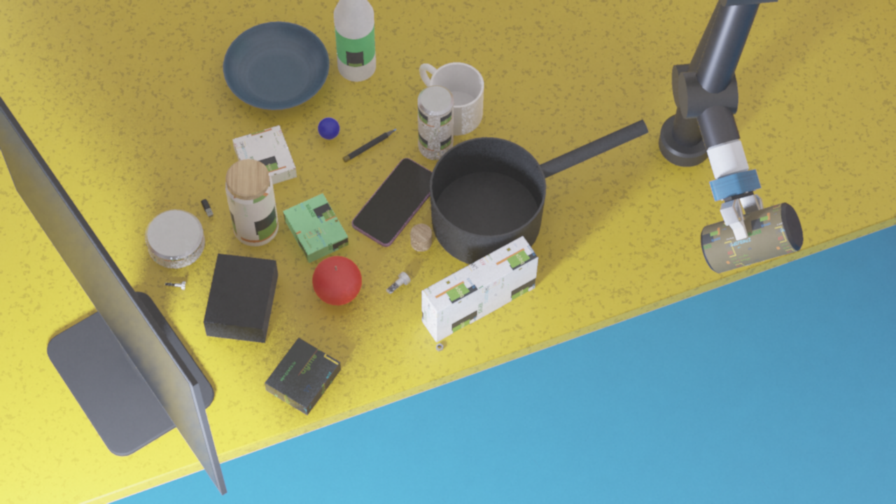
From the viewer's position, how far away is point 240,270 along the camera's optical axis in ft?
8.864

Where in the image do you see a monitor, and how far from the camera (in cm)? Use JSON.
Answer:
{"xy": [92, 342], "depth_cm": 268.7}

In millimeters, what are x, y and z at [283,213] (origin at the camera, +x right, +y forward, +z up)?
(-244, 2776, 58)

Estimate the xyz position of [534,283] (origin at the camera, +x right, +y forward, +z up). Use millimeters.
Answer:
(127, 2730, -46)

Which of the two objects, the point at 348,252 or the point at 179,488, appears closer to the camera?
the point at 348,252

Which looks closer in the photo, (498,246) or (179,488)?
(498,246)

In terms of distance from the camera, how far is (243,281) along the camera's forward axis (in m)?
2.694

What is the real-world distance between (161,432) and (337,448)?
2.355 feet

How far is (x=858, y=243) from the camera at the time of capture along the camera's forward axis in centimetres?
350.7

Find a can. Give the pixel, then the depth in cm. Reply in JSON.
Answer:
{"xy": [435, 121], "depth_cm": 274.8}

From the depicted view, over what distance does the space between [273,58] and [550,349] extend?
32.05 inches

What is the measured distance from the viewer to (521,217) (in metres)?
2.798

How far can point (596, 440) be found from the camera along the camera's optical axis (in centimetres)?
331.3

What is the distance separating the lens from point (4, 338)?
2.700 meters

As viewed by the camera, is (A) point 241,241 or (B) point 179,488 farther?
(B) point 179,488

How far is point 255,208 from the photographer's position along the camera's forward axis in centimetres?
267.2

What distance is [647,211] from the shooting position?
280.9 cm

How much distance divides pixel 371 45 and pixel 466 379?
764 mm

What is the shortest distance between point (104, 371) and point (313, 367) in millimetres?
300
